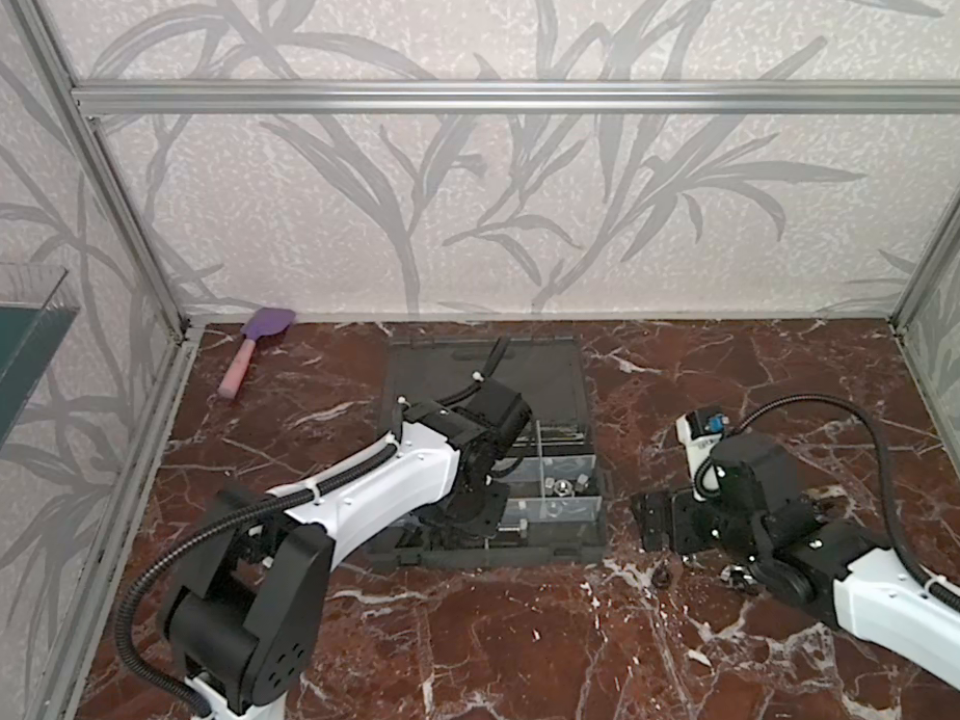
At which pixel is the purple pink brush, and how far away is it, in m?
(269, 319), 1.255 m
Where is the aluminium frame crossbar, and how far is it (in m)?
(879, 99), 0.964 m
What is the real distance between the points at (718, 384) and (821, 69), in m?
0.454
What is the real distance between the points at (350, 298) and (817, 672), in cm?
86.2
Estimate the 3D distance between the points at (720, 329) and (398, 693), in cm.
73.9
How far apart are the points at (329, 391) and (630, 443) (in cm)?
45.3
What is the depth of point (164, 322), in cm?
123.9
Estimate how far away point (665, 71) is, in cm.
96.9
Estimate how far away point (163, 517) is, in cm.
101.1
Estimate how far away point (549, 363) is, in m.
1.182
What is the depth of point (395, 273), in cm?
122.3
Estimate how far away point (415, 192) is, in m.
1.100
